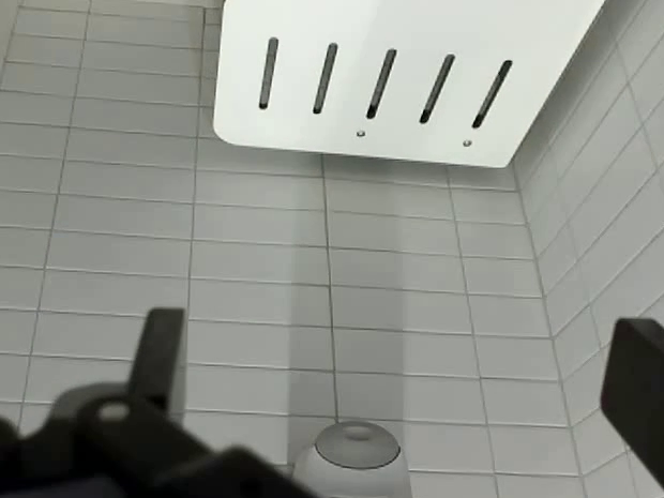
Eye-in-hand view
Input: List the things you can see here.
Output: White wall tiles, a white panel with five slots, a rounded object with a grey top, and dark gripper parts.
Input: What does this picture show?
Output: A white slotted shelf is mounted in a tiled corner above a rounded white object with a grey top, with dark gripper parts blurred at the edges.
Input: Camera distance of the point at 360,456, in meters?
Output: Approx. 0.96 metres
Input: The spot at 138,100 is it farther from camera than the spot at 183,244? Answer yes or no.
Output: Yes
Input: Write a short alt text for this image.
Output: Gripper's view of a tiled corner with a slotted white shelf above a round-topped object.
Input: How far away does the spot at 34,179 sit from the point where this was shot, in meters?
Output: Approx. 1.34 metres
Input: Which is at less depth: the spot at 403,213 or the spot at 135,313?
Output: The spot at 135,313
